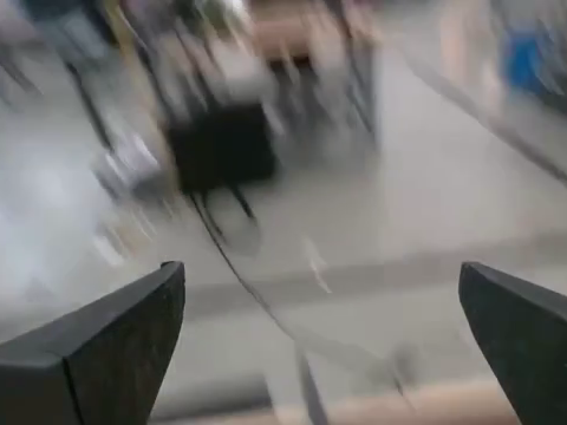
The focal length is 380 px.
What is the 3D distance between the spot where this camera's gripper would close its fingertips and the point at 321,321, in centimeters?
170.7

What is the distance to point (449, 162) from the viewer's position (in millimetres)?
2733

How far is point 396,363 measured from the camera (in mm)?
1495

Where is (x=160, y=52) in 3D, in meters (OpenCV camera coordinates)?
(-0.703, -0.912, 2.198)

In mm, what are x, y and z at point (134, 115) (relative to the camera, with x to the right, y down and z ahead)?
(-1196, -781, 3095)

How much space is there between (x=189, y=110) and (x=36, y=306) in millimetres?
1301

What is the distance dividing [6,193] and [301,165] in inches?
90.04

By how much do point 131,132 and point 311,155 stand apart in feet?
4.695

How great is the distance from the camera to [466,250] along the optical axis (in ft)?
6.417

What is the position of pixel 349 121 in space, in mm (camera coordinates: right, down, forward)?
(465, -648, 2709)

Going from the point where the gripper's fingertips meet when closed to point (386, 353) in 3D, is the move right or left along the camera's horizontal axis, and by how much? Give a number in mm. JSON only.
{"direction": "right", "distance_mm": 408}

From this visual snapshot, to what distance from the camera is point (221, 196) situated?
241.3 centimetres

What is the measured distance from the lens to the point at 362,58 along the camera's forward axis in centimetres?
252.4

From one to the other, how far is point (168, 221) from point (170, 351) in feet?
8.657

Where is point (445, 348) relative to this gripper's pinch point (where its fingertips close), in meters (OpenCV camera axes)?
(0.640, 0.528, 1.400)

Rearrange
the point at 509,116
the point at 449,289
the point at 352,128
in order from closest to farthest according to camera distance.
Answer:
1. the point at 449,289
2. the point at 352,128
3. the point at 509,116

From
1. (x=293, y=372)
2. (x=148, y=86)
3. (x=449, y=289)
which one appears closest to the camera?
(x=293, y=372)

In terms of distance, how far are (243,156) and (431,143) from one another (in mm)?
1596

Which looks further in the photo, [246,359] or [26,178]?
[26,178]

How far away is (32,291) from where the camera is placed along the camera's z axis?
2076mm

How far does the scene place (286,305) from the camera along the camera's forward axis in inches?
73.30

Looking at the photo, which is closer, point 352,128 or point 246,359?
point 246,359

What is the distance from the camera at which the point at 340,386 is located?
1.456m

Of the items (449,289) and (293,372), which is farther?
(449,289)

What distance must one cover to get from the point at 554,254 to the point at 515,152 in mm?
1123

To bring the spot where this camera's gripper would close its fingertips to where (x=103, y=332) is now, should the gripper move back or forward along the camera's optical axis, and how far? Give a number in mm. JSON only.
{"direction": "back", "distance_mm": 42}

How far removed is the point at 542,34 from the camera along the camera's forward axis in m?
3.069
